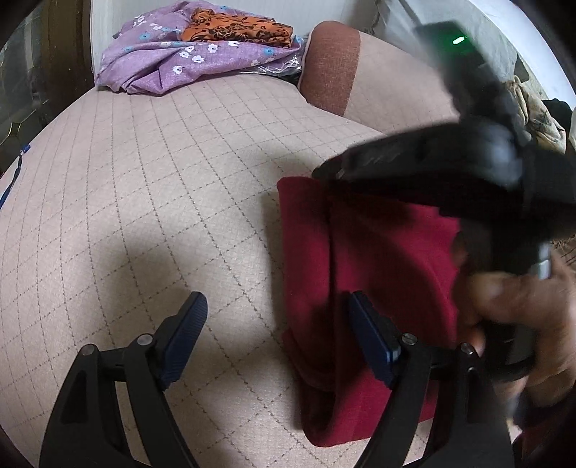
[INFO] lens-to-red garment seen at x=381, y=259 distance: 13.6 cm.
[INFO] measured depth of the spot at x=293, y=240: 13.6 cm.
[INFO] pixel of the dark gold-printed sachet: Not in frame.
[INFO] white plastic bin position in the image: Not visible.
